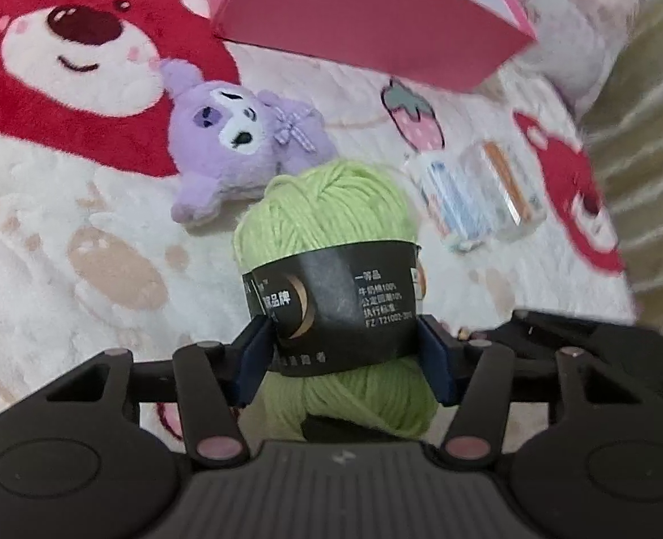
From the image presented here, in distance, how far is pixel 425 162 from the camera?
0.303 m

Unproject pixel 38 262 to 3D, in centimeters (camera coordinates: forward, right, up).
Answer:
(15.5, -13.0, 0.0)

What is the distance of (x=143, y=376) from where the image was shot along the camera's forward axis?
0.300 feet

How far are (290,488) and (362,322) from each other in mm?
80

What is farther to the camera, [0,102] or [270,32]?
[270,32]

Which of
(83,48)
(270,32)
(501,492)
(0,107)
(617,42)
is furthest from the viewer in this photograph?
(617,42)

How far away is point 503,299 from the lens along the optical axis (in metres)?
0.319

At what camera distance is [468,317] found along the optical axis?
290 millimetres

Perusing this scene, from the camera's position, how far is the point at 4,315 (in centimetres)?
13.8

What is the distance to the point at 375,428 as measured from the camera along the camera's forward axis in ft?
0.456

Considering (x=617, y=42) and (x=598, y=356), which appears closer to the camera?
(x=598, y=356)

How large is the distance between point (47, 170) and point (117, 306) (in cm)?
7.7

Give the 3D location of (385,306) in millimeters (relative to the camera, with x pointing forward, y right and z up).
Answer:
(136, 17, -12)

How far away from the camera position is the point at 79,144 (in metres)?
0.182

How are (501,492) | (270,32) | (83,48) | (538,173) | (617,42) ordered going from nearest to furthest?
1. (501,492)
2. (83,48)
3. (270,32)
4. (538,173)
5. (617,42)

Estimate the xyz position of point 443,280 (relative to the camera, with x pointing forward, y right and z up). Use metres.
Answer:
(0.291, 0.079, -0.008)

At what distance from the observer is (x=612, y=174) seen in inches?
31.73

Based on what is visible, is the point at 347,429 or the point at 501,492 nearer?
the point at 501,492

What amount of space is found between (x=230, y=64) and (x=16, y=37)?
0.491ft

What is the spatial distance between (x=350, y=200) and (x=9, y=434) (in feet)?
0.421

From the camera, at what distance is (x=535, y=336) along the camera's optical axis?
6.63 inches

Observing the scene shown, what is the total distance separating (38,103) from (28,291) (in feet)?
0.342

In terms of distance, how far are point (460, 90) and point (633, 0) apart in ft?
1.362
